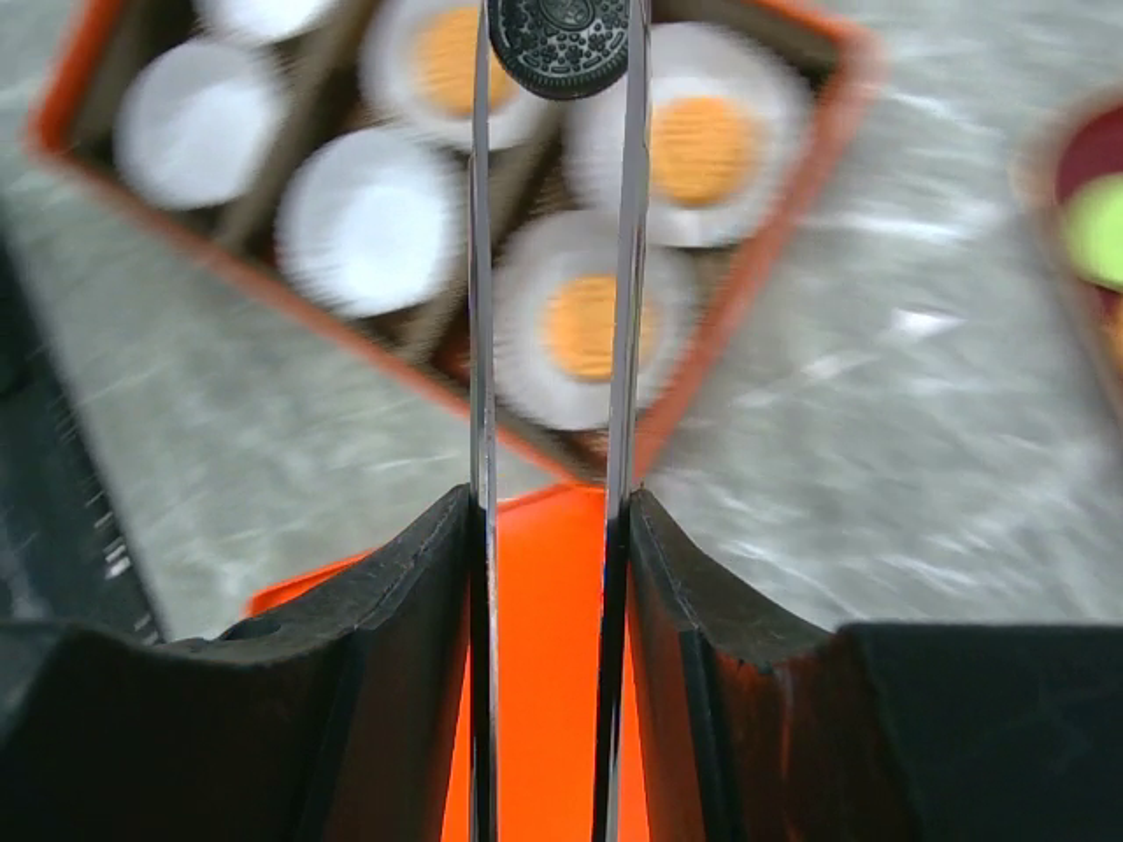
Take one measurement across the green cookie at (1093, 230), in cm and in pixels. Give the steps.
Actual size ≈ 4.1 cm
Endpoints: (1093, 183), (1093, 281)
Size in the image = 281 - 183 = 98 px
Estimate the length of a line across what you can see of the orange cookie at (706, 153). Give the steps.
Actual size ≈ 4.7 cm
Endpoints: (706, 97), (706, 204)
Size in the image = 204 - 97 = 107 px
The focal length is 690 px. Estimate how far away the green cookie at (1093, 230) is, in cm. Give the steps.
Distance = focal length × actual size / size in the image = 690 × 4.1 / 98 = 28.9 cm
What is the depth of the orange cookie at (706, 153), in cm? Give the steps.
Distance = focal length × actual size / size in the image = 690 × 4.7 / 107 = 30.3 cm
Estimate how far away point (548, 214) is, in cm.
31.2
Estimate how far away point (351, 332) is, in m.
0.296
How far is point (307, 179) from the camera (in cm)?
32.2
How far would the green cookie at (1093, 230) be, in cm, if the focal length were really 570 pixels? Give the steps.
Distance = focal length × actual size / size in the image = 570 × 4.1 / 98 = 23.8 cm
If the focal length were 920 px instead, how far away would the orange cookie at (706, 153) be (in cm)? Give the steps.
Distance = focal length × actual size / size in the image = 920 × 4.7 / 107 = 40.4 cm
